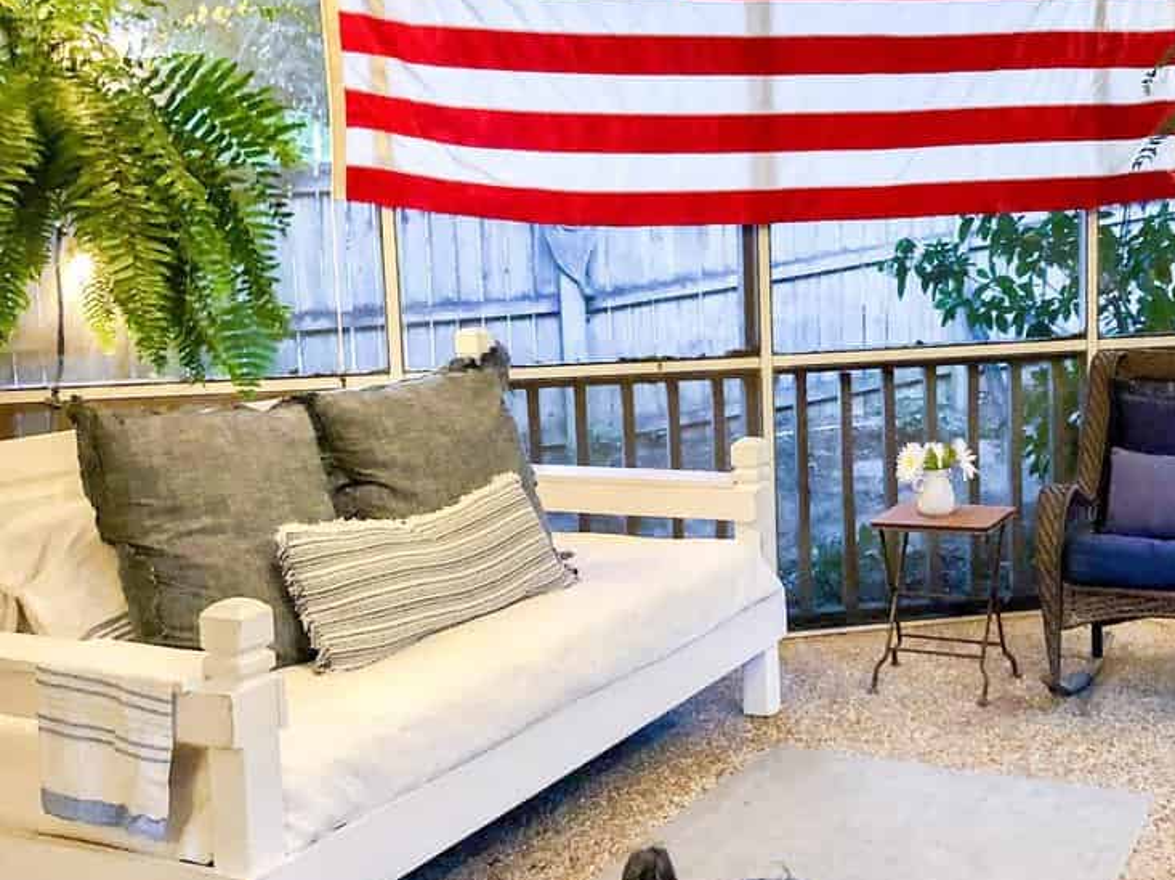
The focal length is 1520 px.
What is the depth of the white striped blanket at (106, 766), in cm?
229.3
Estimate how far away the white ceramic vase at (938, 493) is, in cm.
417.2
